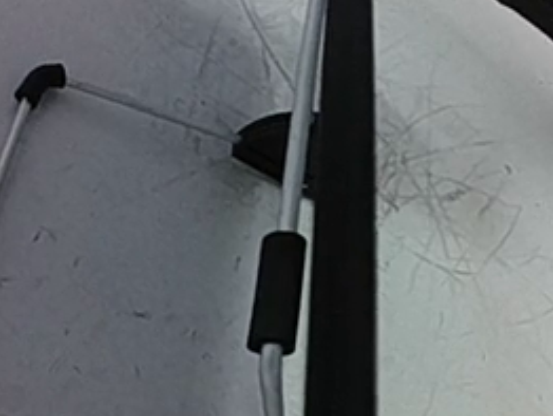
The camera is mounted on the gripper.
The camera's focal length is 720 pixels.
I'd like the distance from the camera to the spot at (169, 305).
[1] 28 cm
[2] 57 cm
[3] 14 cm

1

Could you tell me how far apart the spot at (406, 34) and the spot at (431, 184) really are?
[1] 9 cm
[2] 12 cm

2

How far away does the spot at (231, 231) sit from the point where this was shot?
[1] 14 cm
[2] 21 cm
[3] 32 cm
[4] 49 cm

3

